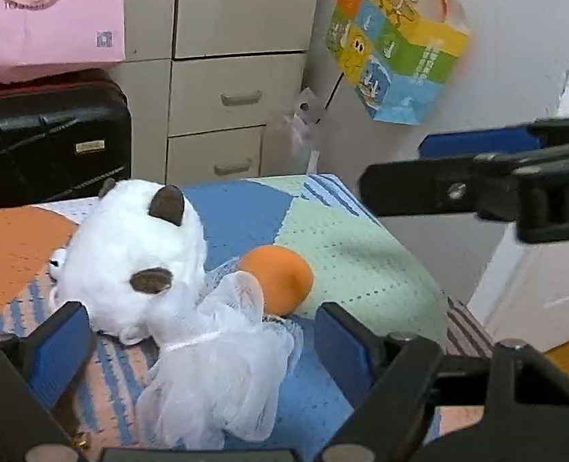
[request] depth from camera for the point at (x=160, y=417)
(Unit: cm)
[reply] 19.4
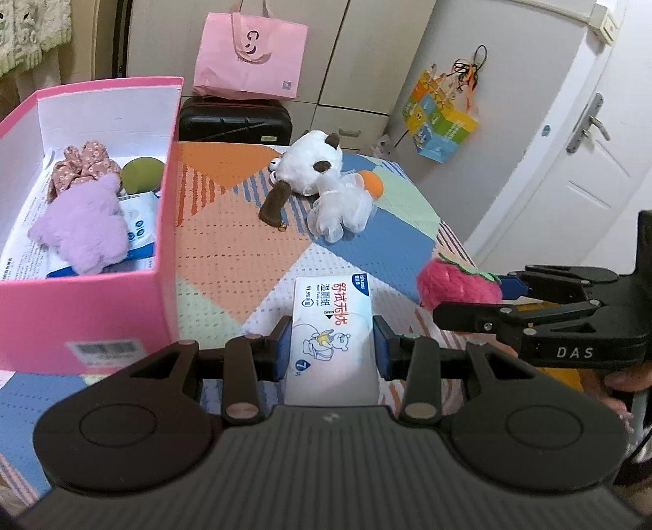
[request] depth from camera for the point at (x=316, y=362)
(Unit: cm)
[reply] 12.7
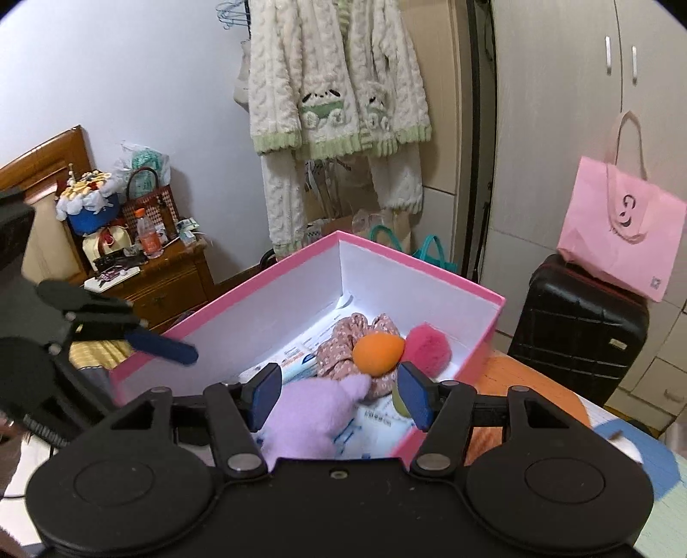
[request] depth from camera for the point at (x=281, y=271)
(Unit: cm)
[reply] 32.1
